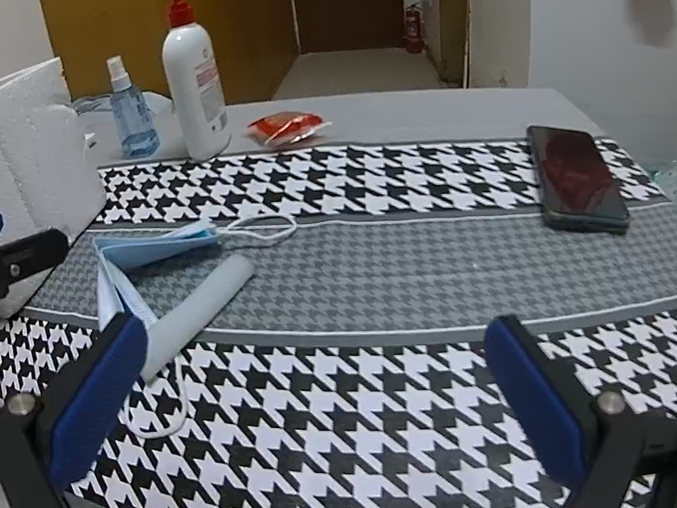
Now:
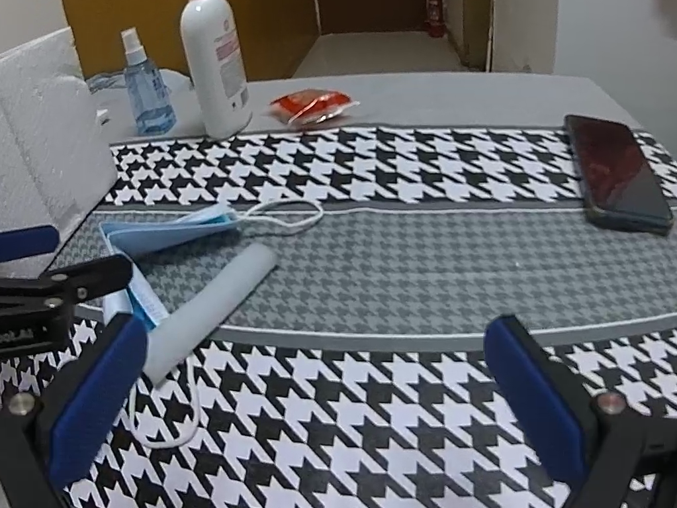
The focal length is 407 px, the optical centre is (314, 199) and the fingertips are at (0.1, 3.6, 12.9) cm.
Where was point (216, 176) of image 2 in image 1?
[198, 195]
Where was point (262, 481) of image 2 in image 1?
[244, 463]
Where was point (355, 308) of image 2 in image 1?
[325, 309]
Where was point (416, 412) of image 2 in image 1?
[381, 399]
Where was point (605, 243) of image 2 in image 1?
[561, 244]
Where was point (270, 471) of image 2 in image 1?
[251, 454]
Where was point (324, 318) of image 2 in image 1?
[297, 319]
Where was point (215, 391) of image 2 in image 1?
[201, 386]
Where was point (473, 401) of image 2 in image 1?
[433, 388]
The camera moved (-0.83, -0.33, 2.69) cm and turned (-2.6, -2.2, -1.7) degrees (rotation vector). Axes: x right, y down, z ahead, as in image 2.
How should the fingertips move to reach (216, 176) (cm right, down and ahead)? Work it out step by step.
Match in image 1: (198, 195)
Lens distortion: small
Without the rotation = (198, 195) rotated by (2.6, 2.2, 1.7) degrees = (215, 173)
Shift in y = 173 − 176 = -3 px, too small to triangulate
Depth by eye ≈ 35.4 cm
Right of the camera ≈ -8.8 cm
Down from the camera ≈ -2.0 cm
Offset = (right, down, depth) − fingertips = (-8.8, -2.0, 35.4) − (0.1, 3.6, 12.9) = (-8.9, -5.6, 22.5) cm
Between the fingers? no
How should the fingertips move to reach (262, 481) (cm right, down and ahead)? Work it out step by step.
Match in image 1: (244, 463)
Lens distortion: too large to triangulate
Depth by eye ≈ 14.4 cm
Right of the camera ≈ -2.3 cm
Down from the camera ≈ 12.2 cm
Offset = (right, down, depth) − fingertips = (-2.3, 12.2, 14.4) − (0.1, 3.6, 12.9) = (-2.4, 8.6, 1.5) cm
Between the fingers? no
